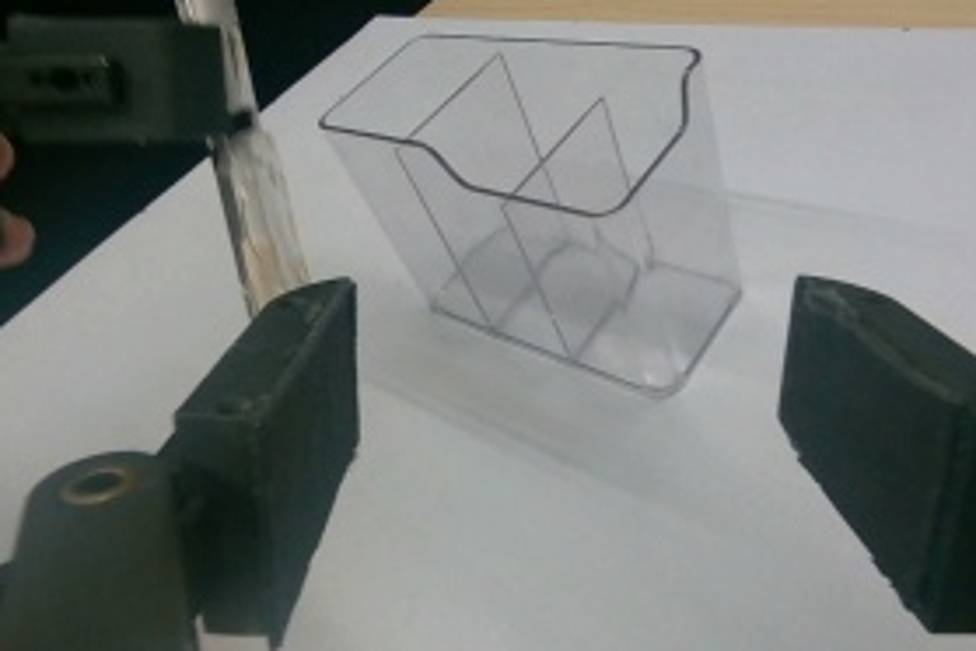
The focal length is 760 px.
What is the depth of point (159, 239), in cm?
47.2
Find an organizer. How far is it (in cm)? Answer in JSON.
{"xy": [571, 260], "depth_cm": 23.2}
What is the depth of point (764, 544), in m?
0.216
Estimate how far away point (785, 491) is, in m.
0.225
